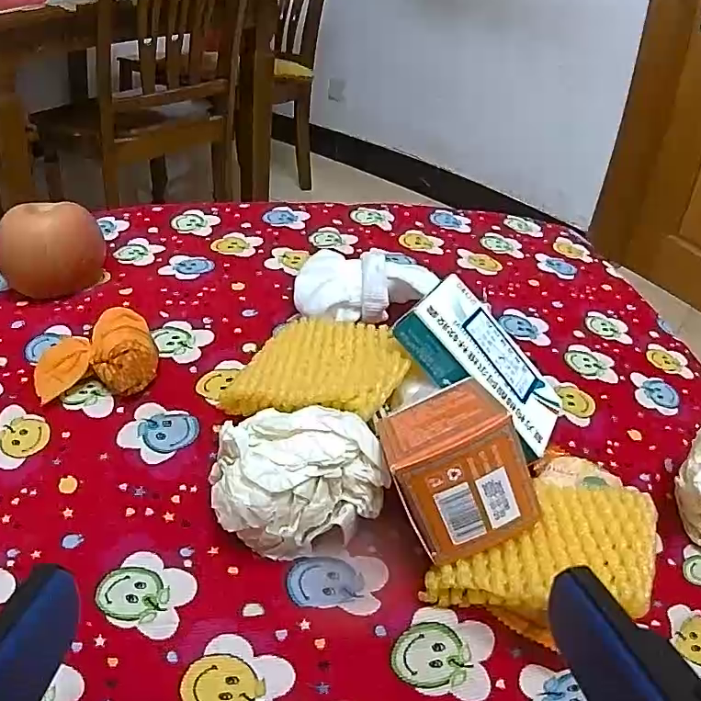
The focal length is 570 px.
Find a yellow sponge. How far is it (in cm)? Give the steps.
Position in the image: (335, 365)
Endpoints: (245, 366), (407, 370)
Size in the image = √((407 − 245)² + (370 − 366)²) = 162 px
Physical size ≈ 7.6 cm
Depth = focal length × physical size / size in the image = 570 × 7.6 / 162 = 26.7 cm
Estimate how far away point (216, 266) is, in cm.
37.9
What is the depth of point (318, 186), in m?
1.940
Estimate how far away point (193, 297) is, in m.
0.346
